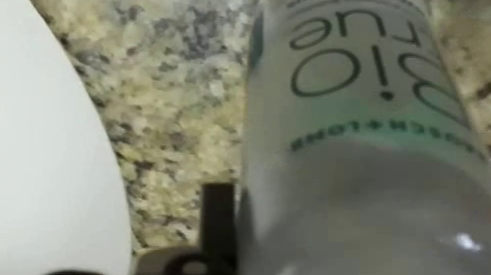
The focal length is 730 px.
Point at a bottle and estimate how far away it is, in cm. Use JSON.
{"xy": [376, 221], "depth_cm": 12.8}
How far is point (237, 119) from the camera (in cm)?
26.8
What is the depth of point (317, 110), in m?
0.154
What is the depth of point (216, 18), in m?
0.246
